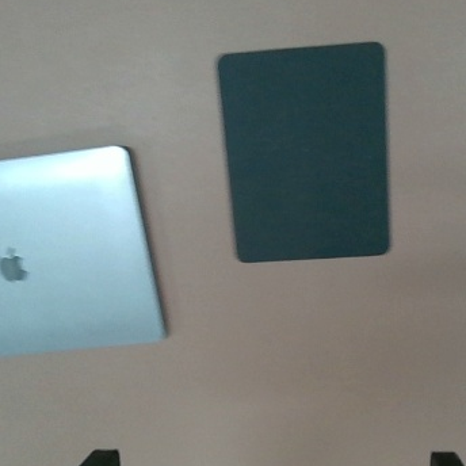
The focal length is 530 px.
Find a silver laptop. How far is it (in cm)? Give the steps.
Pixel: (7, 258)
Edge pixels: (1, 161), (25, 352)
Size in the image = √((25 − 1)² + (352 − 161)²) = 193 px
Physical size ≈ 21.2 cm
Depth = focal length × physical size / size in the image = 530 × 21.2 / 193 = 58.2 cm
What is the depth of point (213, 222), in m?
0.55
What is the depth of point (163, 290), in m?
0.58
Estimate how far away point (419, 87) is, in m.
0.51
